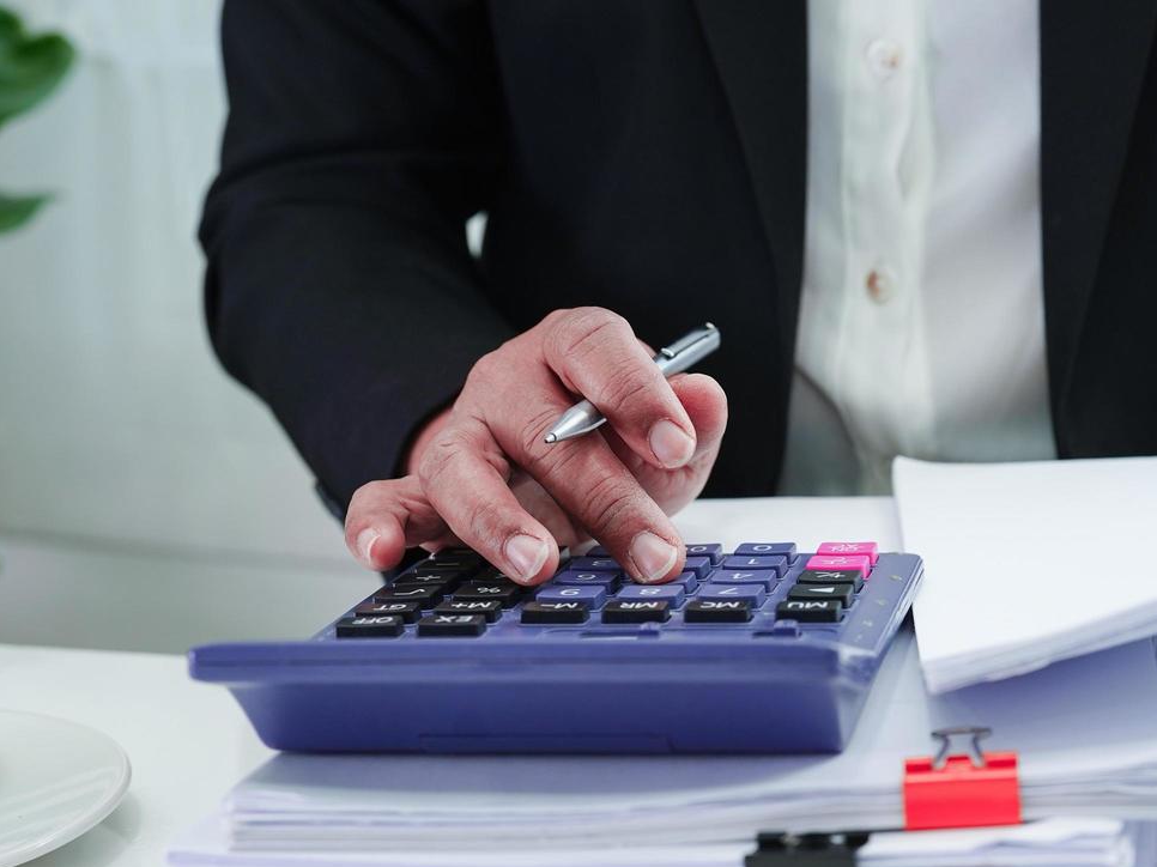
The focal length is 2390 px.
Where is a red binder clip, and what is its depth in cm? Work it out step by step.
Location: (961, 786)
Edges: (901, 790), (1016, 780)
Span in pixels = sqrt((1016 - 901)^2 + (790 - 780)^2) = 115 px
Physical span: about 2.4 cm
Depth = focal length * physical span / span in pixels = 2390 * 2.4 / 115 = 49.9 cm
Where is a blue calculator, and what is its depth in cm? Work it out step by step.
Location: (588, 659)
Edges: (192, 674), (895, 632)
Span in pixels = sqrt((895 - 192)^2 + (674 - 632)^2) = 704 px
Physical span: about 15.4 cm
Depth = focal length * physical span / span in pixels = 2390 * 15.4 / 704 = 52.3 cm
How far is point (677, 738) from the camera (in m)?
0.523
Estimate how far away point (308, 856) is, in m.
0.516
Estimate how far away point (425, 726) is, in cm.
53.2
